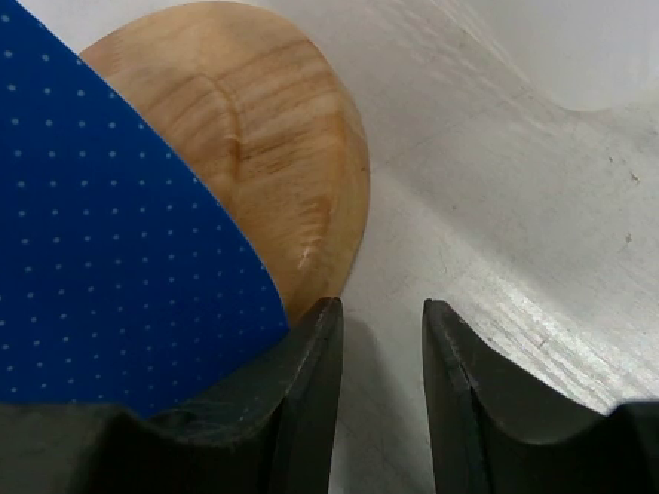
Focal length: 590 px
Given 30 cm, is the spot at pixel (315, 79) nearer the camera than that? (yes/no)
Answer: yes
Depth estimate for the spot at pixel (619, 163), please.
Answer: approx. 15 cm
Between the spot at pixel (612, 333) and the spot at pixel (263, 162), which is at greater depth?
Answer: the spot at pixel (263, 162)
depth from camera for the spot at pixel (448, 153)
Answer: approx. 17 cm
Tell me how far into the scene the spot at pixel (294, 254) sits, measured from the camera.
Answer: approx. 15 cm
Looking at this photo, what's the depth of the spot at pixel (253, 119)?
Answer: approx. 17 cm
